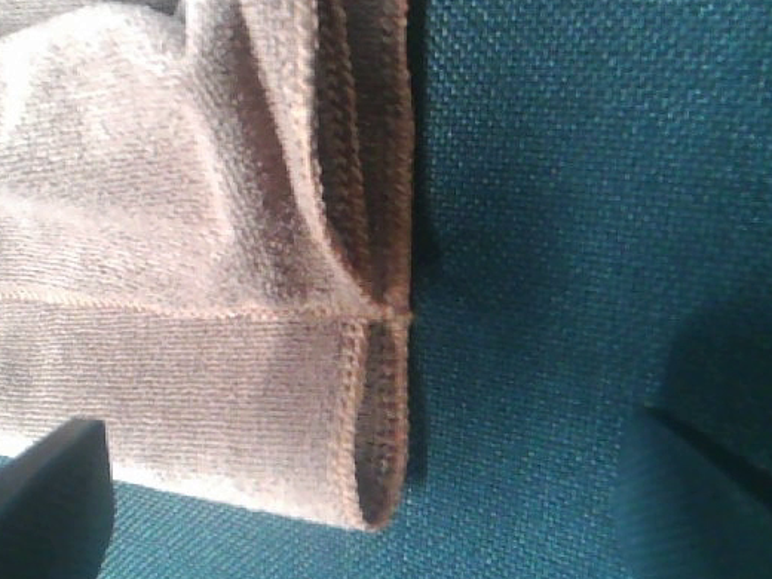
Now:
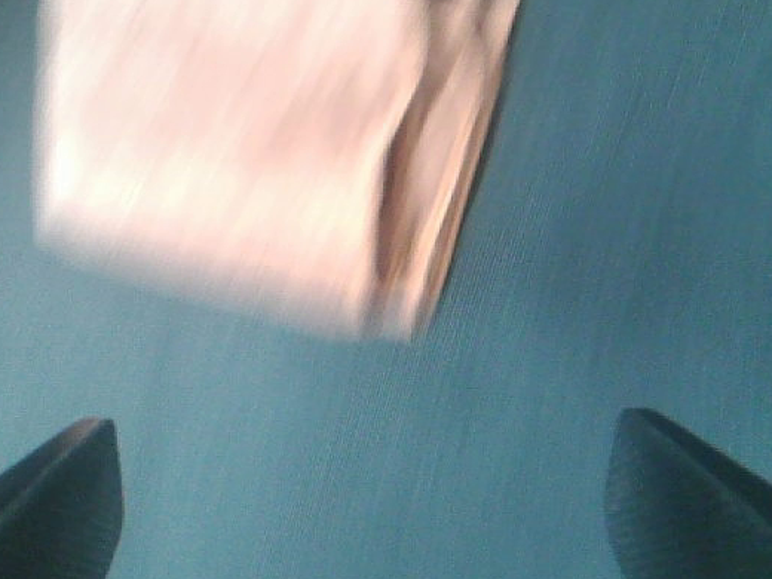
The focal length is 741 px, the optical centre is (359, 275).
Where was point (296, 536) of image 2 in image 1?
out of view
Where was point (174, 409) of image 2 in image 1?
out of view
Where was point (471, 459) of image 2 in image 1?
out of view
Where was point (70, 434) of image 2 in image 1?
on the gripper
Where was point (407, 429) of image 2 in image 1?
out of view
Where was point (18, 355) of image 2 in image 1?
out of view
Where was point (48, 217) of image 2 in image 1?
out of view
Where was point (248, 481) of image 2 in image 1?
out of view
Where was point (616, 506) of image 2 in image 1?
on the gripper
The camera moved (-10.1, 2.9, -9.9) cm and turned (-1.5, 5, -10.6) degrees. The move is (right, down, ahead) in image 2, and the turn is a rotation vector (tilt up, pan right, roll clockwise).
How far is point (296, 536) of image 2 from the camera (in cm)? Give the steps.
Same point in image 1: out of view, so can't triangulate
Estimated depth ≈ 31.3 cm
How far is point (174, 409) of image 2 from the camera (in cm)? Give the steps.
Same point in image 1: out of view, so can't triangulate
Estimated depth ≈ 32.5 cm
